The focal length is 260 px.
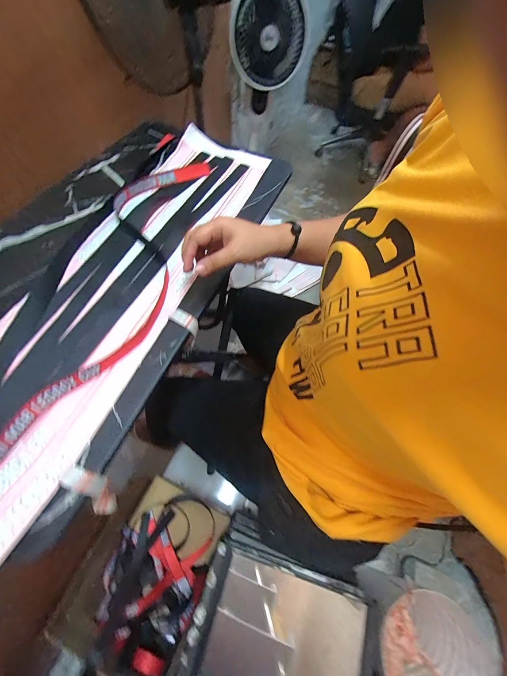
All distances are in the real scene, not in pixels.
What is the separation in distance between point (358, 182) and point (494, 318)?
204.2 centimetres

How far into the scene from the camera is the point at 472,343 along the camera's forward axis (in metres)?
0.140

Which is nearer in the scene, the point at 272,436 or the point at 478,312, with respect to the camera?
the point at 478,312

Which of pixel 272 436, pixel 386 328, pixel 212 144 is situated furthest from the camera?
pixel 212 144

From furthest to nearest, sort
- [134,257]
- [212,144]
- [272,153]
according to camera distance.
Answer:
[272,153]
[212,144]
[134,257]

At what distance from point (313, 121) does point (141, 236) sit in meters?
2.490

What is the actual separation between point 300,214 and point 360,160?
0.653m

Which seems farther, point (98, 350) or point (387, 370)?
point (98, 350)

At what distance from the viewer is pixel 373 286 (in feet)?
0.670

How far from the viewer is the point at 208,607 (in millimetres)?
547

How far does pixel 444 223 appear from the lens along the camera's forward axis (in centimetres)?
17.4

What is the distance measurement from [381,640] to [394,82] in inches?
95.06

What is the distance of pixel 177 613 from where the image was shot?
637 millimetres

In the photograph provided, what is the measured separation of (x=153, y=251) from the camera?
45.8 centimetres

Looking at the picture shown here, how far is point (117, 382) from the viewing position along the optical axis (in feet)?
1.131

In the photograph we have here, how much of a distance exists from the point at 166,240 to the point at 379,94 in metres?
1.913

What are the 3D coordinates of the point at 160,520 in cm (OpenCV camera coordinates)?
(-23.5, 46.1, 66.5)

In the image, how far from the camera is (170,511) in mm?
677

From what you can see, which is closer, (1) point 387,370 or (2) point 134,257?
(1) point 387,370

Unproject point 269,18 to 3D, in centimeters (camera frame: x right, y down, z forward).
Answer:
(5.1, -100.5, 82.7)

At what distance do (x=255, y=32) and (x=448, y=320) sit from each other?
3.893 ft

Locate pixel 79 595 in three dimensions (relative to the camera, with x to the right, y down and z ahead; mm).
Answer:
(-433, 641, 654)

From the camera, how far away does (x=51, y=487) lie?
279mm
